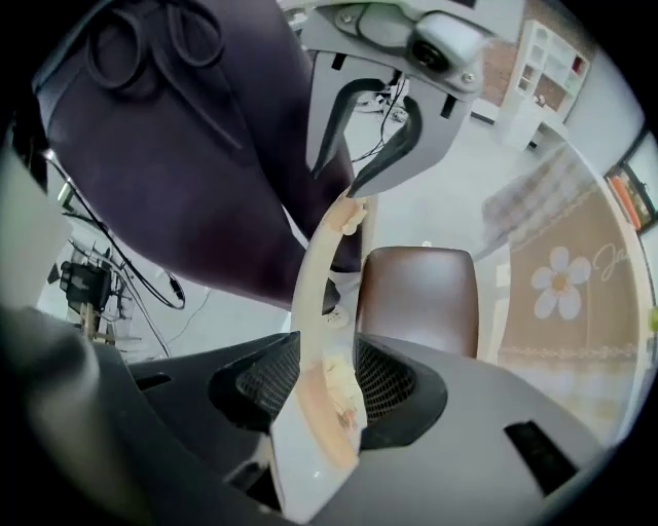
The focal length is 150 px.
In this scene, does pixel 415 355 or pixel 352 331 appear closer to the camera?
pixel 415 355

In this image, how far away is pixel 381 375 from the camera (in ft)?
0.258

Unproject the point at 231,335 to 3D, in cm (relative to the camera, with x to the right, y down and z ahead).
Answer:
(-61.6, 46.9, 82.4)

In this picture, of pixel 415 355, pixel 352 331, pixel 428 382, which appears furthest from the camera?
pixel 352 331

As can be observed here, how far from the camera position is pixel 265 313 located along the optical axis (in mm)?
853

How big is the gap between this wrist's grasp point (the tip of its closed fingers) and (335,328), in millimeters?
724

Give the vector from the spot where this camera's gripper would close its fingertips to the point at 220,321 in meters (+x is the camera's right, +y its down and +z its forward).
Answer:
(-0.722, 0.349, 0.763)

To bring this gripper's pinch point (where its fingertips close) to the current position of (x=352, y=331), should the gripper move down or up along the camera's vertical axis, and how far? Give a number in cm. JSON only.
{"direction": "down", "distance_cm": 30.9}

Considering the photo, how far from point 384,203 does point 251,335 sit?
1161mm

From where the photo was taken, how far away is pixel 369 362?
9.3cm

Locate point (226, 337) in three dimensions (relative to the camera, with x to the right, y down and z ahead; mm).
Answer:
(-657, 488, 821)

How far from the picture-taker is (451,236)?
793 mm

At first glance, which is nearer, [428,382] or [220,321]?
[428,382]

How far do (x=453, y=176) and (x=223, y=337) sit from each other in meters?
2.038

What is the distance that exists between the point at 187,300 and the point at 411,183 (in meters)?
1.930

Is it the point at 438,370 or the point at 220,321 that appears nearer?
the point at 438,370

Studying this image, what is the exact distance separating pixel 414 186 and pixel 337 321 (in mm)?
1027

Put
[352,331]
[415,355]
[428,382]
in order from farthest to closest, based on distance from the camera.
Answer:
[352,331], [415,355], [428,382]

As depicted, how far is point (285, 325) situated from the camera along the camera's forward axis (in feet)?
2.681

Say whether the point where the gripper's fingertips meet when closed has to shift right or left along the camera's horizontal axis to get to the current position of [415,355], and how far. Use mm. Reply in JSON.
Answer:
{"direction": "right", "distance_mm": 55}

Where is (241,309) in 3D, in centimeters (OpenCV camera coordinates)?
(-56.4, 31.1, 88.2)

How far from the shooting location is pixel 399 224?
88.1 cm

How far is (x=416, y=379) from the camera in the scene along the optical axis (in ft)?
0.169

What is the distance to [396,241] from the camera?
2.789ft

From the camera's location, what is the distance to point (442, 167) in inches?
38.74

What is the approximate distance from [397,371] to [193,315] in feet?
4.588

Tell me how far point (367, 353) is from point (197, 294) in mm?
1378
